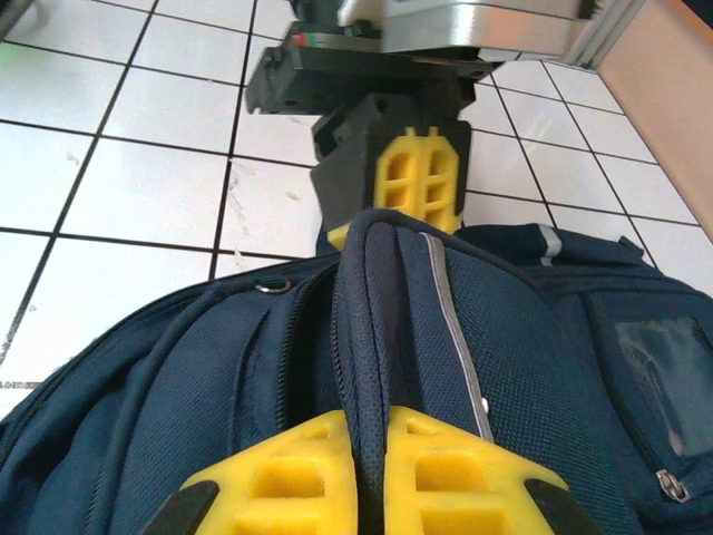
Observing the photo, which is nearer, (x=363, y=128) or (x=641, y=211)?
(x=363, y=128)

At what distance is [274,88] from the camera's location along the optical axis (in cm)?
16.9

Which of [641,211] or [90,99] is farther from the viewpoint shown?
[641,211]

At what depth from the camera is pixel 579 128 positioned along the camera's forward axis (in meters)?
0.539

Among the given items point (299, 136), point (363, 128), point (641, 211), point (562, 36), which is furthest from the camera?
point (641, 211)

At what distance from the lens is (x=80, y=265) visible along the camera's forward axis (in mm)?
273

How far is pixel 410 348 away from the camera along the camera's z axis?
10.3 cm

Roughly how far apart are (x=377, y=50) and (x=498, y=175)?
0.309 metres

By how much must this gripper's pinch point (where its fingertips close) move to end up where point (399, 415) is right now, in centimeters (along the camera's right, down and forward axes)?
(0.6, -0.7, -0.9)

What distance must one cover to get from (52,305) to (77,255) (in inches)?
1.46

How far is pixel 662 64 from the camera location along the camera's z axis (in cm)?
58.5

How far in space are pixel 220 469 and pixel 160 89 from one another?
40.1 cm

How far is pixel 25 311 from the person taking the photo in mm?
248

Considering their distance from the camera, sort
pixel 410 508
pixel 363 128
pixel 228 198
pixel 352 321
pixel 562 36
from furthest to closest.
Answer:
pixel 228 198
pixel 363 128
pixel 562 36
pixel 352 321
pixel 410 508

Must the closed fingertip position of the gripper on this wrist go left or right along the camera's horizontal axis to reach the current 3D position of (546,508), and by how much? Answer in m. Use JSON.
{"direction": "right", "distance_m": 0.022}

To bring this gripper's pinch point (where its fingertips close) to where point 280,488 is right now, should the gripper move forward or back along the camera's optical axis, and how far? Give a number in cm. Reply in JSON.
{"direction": "back", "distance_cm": 2.1}

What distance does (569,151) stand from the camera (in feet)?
1.644

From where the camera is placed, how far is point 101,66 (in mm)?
384

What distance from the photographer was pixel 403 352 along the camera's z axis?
0.102 meters

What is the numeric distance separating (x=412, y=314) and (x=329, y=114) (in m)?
0.115

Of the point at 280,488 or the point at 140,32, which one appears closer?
the point at 280,488

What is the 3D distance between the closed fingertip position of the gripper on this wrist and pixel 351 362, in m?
0.019

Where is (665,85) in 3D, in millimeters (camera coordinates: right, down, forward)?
(408, -247, 575)

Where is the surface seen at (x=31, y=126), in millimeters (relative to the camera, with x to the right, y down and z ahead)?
(-243, -109, 326)

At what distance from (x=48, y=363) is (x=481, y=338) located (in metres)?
0.237

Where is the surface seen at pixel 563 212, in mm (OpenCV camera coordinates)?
(203, -59, 430)

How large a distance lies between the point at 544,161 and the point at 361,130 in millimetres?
377
